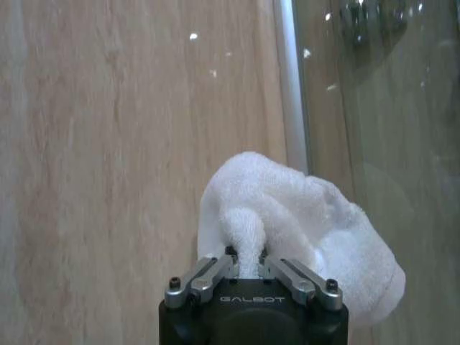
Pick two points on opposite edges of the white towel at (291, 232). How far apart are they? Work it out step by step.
Actual size ≈ 19.3 cm
Opposite edges: (204, 193), (404, 284)
Apparent size = sqrt((404 - 204)^2 + (284 - 193)^2) = 220 px
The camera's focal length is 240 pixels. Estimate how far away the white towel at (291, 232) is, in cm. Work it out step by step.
Distance from the camera = focal length * actual size / apparent size = 240 * 19.3 / 220 = 21.1 cm
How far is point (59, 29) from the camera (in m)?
0.19
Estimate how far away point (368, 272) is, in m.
0.20
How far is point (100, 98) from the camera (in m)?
0.21
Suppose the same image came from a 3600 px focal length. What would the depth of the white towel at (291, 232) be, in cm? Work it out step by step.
Distance from the camera = focal length * actual size / apparent size = 3600 * 19.3 / 220 = 315.8 cm
